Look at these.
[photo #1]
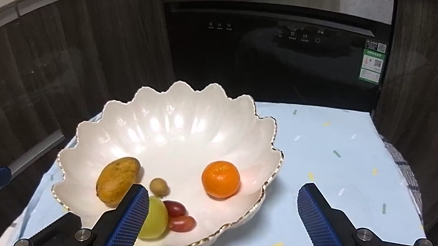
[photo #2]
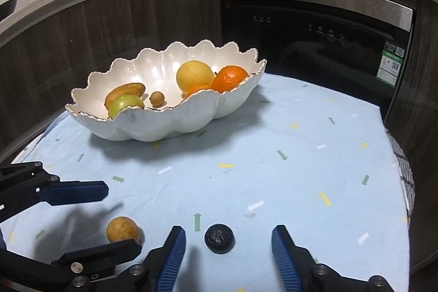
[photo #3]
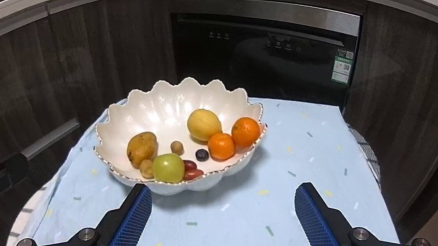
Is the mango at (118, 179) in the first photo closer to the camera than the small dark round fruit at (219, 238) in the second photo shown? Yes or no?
No
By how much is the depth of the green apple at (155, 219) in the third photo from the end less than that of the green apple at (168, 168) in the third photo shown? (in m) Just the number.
0.100
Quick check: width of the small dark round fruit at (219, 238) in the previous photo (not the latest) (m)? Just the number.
0.022
